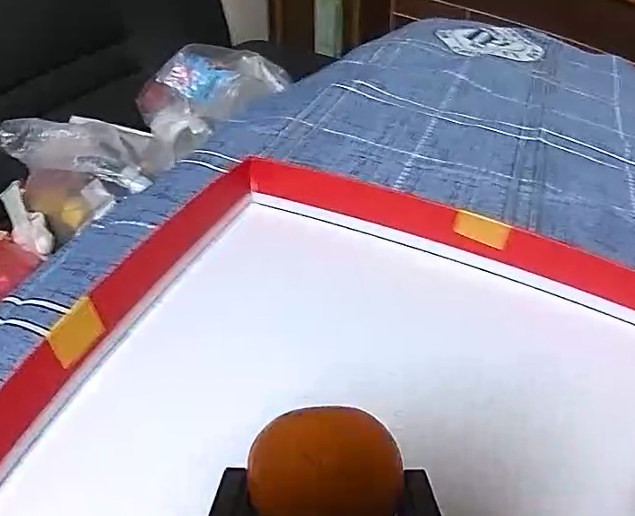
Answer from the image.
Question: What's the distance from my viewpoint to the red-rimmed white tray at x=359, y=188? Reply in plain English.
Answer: It's roughly 10.8 inches from the lens.

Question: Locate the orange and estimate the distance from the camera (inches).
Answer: x=323, y=453, 3.9 inches

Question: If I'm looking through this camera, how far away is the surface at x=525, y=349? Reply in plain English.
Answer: Somewhere near 8.8 inches.

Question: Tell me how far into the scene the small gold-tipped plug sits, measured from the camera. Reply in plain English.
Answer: I can't see the small gold-tipped plug here.

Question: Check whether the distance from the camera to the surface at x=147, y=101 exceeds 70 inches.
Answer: no

